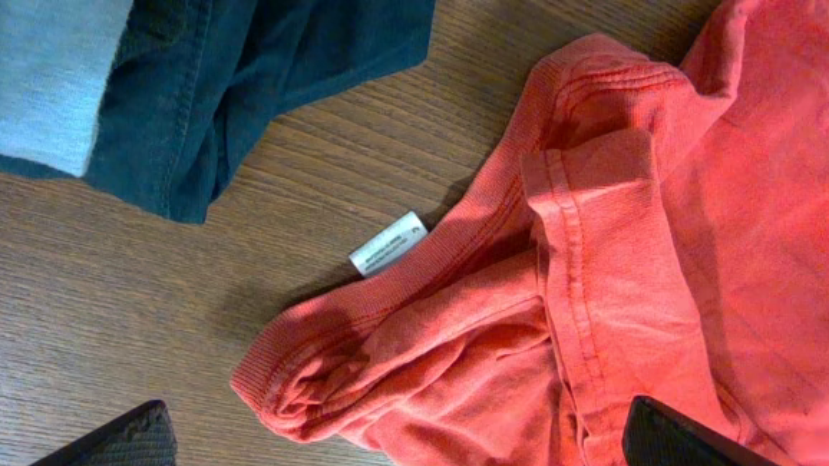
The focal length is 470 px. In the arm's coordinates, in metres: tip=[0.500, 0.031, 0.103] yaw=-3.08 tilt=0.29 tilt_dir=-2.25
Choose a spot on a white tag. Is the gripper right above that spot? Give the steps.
White tag: pixel (389, 243)
Spot straight below the gripper: (353, 279)
Offset right in the image ≈ 0.016 m
Offset up in the image ≈ 0.014 m
Image right, in the arm's axes = (cos(yaw), sin(yaw)) = (cos(-3.08), sin(-3.08)) = (-0.998, -0.062)
Image up, in the arm's axes = (-sin(yaw), cos(yaw)) = (0.062, -0.998)
Move = offset right * image right + offset up * image up = 0.016 * (-0.998, -0.062) + 0.014 * (0.062, -0.998) = (-0.015, -0.015) m
Goal = tip + move = (0.500, 0.031) + (-0.015, -0.015) = (0.485, 0.016) m
Distance to move = sqrt((-0.015)^2 + (-0.015)^2) = 0.021 m
Lined up (within 0.02 m)? 0.021 >= 0.02, so no
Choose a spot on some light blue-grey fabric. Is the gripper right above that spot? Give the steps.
Light blue-grey fabric: pixel (15, 72)
Spot straight below the gripper: (353, 279)
Offset right in the image ≈ -0.077 m
Offset up in the image ≈ 0.069 m
Image right, in the arm's axes = (cos(yaw), sin(yaw)) = (cos(-3.08), sin(-3.08)) = (-0.998, -0.062)
Image up, in the arm's axes = (-sin(yaw), cos(yaw)) = (0.062, -0.998)
Move = offset right * image right + offset up * image up = -0.077 * (-0.998, -0.062) + 0.069 * (0.062, -0.998) = (0.081, -0.064) m
Goal = tip + move = (0.500, 0.031) + (0.081, -0.064) = (0.581, -0.033) m
Distance to move = sqrt(0.081^2 + (-0.064)^2) = 0.103 m
Lined up (within 0.02 m)? 0.103 >= 0.02, so no
